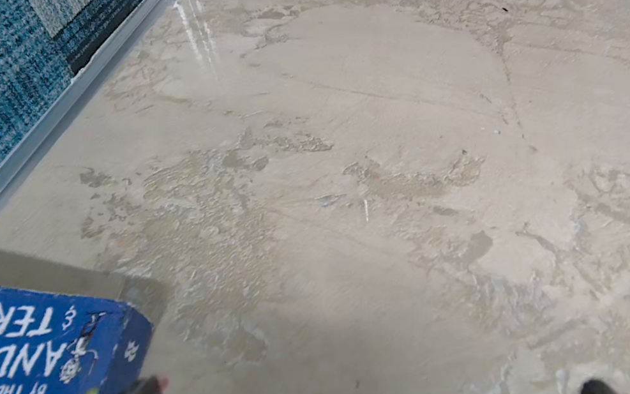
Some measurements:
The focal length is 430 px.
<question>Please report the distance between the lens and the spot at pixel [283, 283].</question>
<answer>approximately 19.9 centimetres</answer>
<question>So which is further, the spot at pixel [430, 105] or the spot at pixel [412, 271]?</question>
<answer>the spot at pixel [430, 105]</answer>
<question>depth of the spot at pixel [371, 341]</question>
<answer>approximately 17.9 centimetres</answer>
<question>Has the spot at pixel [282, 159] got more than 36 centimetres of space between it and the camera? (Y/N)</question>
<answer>N</answer>
